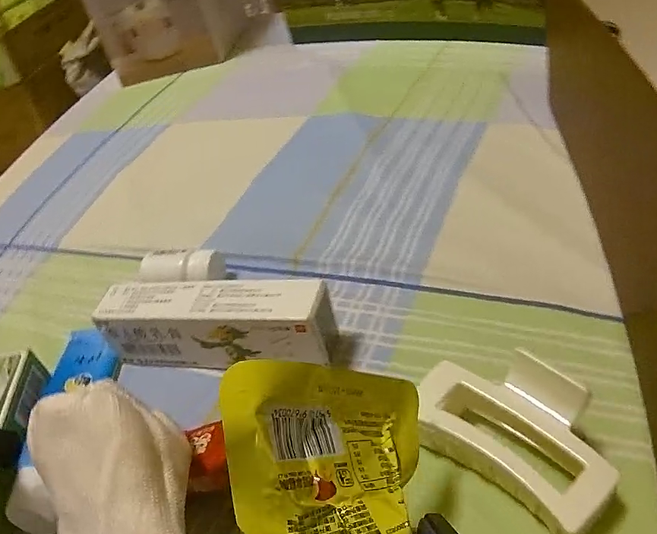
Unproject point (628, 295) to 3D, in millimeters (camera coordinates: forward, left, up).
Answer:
(237, -137, -7)

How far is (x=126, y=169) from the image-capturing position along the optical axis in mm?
470

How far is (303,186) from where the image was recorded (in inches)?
14.98

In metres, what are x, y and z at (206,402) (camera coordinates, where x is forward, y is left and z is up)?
(0.266, 0.060, -0.064)

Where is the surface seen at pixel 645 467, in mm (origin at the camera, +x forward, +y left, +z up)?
(191, -127, -74)

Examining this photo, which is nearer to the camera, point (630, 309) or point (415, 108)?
point (630, 309)

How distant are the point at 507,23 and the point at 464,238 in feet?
0.949

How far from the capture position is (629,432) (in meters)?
0.204

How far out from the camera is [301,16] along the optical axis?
558mm

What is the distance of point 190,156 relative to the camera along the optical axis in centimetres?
45.5

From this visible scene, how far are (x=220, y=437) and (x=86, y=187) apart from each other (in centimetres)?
33.6

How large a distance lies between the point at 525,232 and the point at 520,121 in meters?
0.124

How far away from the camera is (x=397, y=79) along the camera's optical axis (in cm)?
47.3

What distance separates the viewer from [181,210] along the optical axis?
396mm

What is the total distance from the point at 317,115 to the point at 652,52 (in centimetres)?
26.4

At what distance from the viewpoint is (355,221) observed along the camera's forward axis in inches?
13.38

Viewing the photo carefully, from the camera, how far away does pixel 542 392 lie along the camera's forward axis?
19.5cm

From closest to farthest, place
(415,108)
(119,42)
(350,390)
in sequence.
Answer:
(350,390), (415,108), (119,42)

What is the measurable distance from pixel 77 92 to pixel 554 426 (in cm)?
121.2

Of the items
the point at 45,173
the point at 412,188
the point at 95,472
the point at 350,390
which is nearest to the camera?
the point at 350,390

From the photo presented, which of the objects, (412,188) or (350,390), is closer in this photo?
(350,390)

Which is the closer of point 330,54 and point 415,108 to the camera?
point 415,108

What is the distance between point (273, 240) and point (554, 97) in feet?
0.723
